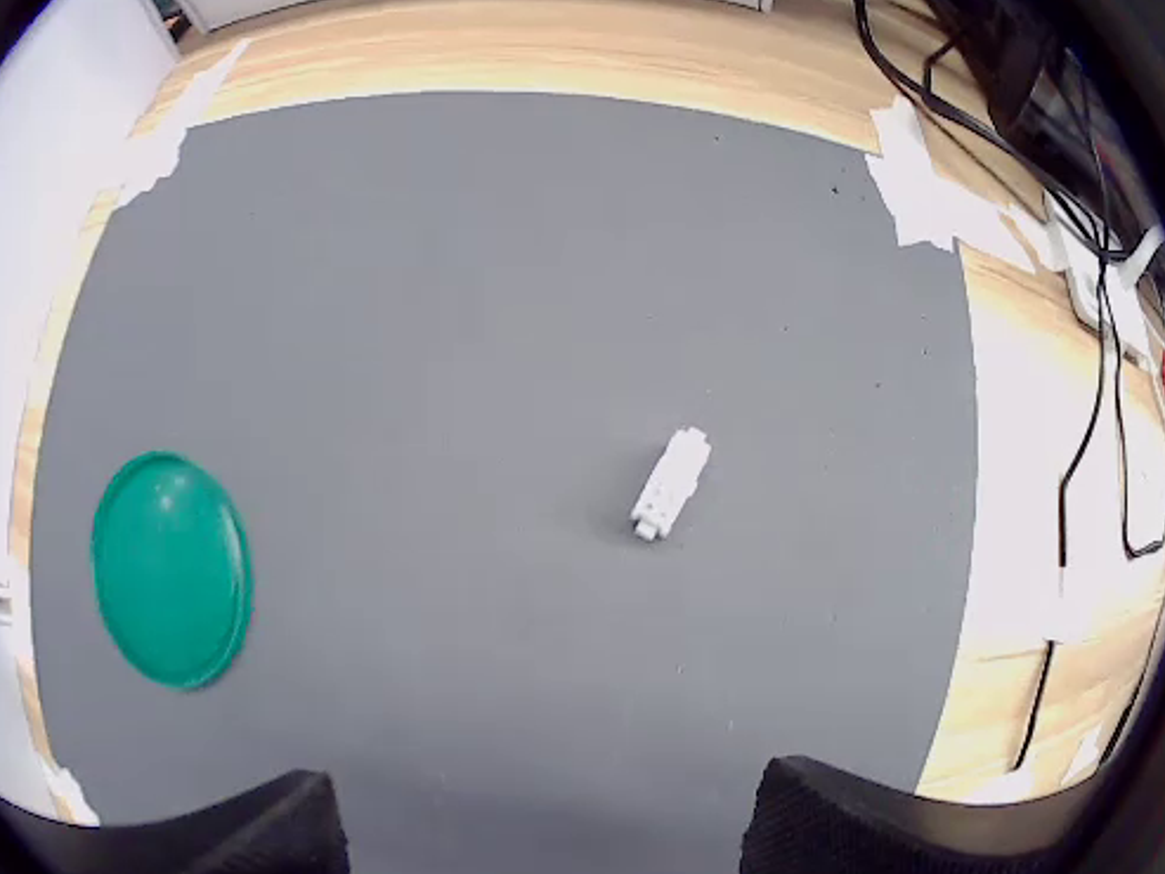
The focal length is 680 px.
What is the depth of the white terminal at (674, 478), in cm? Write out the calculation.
Real span: about 3.2 cm
Edge pixels: (643, 539), (700, 430)
Span in the image = sqrt((700 - 643)^2 + (539 - 430)^2) = 123 px
Distance = focal length * real span / span in the image = 680 * 3.2 / 123 = 17.7 cm
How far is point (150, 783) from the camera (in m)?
0.182
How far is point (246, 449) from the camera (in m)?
0.207
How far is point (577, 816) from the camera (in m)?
0.170
